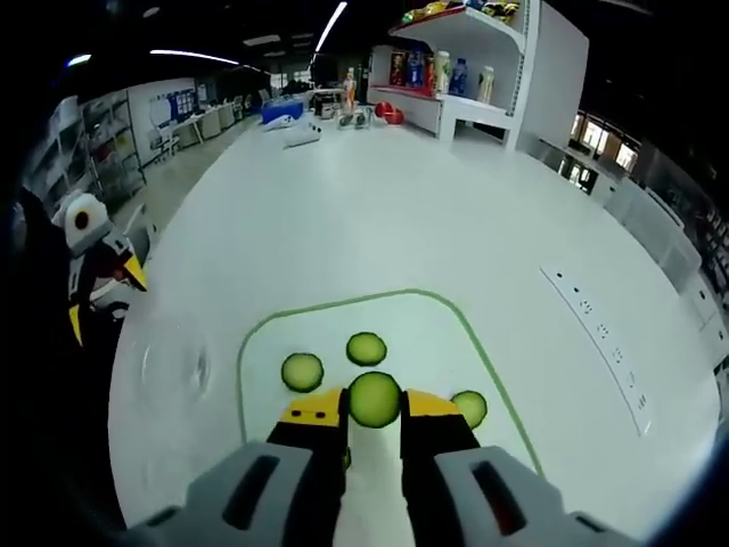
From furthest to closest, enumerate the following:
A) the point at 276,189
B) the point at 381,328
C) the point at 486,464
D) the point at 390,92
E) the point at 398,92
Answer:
the point at 390,92, the point at 398,92, the point at 276,189, the point at 381,328, the point at 486,464

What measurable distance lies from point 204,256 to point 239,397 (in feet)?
0.671

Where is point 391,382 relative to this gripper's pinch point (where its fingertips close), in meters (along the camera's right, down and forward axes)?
(-0.004, -0.001, -0.013)

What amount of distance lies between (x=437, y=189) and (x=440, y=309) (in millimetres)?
269

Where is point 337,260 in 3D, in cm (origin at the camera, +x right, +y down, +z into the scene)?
(-4.3, -1.6, 26.3)

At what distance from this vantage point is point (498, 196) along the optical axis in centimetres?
41.6

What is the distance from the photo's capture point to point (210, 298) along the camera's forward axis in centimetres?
21.6

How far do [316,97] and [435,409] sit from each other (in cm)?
138.3

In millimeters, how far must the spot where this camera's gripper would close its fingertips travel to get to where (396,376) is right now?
48

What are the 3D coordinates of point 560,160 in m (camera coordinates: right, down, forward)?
(2.031, -1.269, 1.841)

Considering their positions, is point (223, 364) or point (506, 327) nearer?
point (223, 364)

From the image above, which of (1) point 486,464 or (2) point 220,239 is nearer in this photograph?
(1) point 486,464

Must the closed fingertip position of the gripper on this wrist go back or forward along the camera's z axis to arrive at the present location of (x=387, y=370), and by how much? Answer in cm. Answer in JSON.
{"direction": "forward", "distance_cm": 4.5}

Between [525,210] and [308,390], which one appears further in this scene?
[525,210]

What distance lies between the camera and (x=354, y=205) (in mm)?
349

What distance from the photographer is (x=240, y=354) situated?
173 millimetres

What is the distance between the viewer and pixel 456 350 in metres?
0.187

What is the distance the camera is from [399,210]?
0.344m

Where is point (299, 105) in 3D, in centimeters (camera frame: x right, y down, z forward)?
(-38.5, -84.1, 92.9)

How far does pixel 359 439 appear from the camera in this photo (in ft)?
0.443

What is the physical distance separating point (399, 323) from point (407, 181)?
305 mm

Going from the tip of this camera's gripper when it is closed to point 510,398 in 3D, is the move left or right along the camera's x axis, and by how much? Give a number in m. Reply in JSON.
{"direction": "right", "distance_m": 0.099}

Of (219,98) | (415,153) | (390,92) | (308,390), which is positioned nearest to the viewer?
(308,390)

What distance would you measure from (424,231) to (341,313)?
0.165 meters

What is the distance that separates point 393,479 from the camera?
0.116 m

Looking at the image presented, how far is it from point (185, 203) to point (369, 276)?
440 mm

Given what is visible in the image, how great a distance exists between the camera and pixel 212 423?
0.428 ft
